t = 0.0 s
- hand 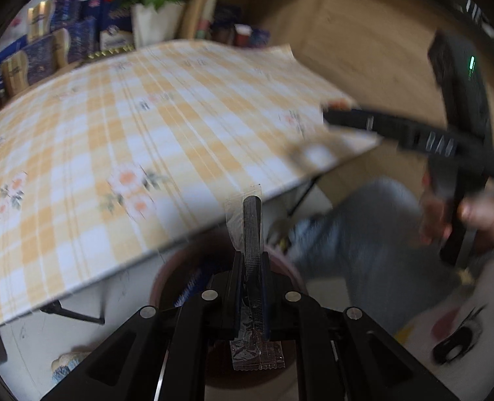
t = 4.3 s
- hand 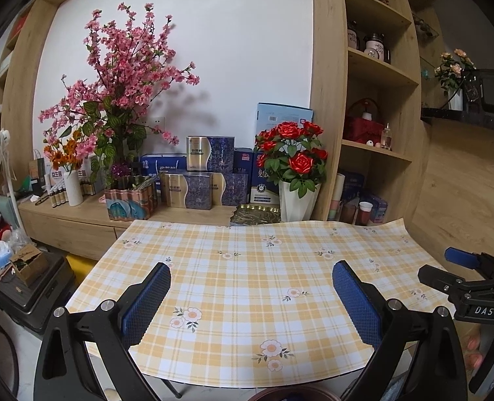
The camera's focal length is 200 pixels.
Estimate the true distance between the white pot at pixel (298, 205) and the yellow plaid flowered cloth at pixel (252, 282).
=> around 39.9 cm
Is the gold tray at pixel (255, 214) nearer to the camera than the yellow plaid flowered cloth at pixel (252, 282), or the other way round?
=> the yellow plaid flowered cloth
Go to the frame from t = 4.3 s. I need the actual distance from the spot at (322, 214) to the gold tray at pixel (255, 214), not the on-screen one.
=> around 30.2 cm
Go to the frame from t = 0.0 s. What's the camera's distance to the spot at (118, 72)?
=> around 30.6 cm
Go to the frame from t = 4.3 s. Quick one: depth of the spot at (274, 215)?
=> around 91.7 cm
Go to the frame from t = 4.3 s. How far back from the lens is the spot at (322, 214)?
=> around 78.1 cm
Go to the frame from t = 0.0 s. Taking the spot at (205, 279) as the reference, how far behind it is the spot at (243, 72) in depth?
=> around 11.1 cm
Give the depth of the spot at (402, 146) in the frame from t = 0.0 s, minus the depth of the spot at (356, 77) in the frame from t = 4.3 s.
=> -72.6 cm
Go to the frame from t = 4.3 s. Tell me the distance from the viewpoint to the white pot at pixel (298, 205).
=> around 77.1 cm
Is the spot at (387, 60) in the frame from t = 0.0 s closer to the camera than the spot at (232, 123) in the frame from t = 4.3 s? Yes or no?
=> yes
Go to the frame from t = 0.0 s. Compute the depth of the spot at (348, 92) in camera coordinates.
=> around 66.0 cm
